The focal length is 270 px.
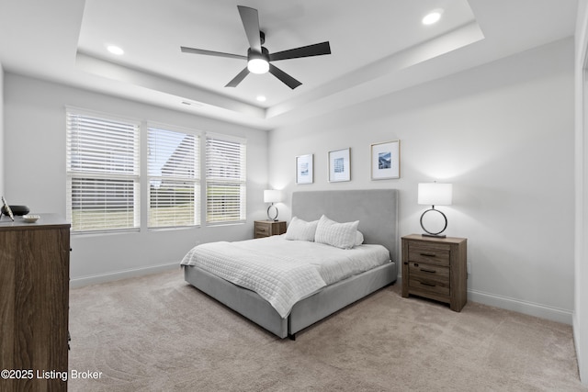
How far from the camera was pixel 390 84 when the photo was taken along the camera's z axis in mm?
3627

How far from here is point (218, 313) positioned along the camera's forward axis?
2830 millimetres

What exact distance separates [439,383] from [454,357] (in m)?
0.39

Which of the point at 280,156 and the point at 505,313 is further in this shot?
the point at 280,156

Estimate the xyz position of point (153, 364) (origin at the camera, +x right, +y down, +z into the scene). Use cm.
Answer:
(-104, 125, 198)

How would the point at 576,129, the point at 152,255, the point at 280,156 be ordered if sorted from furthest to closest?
the point at 280,156 → the point at 152,255 → the point at 576,129

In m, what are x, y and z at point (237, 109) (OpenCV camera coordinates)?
(-1.00, -1.52, 4.73)

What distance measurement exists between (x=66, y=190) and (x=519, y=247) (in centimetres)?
560

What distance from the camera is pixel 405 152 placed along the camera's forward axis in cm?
382

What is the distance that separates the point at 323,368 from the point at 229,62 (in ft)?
11.3

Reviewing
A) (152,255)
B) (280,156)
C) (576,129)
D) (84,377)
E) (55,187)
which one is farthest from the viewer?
(280,156)

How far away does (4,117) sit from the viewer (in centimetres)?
322

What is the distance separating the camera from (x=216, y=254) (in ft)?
10.5

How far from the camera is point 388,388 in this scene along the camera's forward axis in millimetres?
1724

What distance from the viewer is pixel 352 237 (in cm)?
367

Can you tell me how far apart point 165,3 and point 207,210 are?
3385 millimetres

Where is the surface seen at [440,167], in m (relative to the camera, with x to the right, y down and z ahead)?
(1.90, -0.37, 3.47)

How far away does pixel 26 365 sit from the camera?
124cm

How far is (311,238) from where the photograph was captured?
13.6ft

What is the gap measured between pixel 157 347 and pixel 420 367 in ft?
6.74

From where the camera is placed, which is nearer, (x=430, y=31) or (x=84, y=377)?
(x=84, y=377)

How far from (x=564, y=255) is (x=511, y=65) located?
2.05 meters

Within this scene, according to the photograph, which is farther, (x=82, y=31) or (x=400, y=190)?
(x=400, y=190)
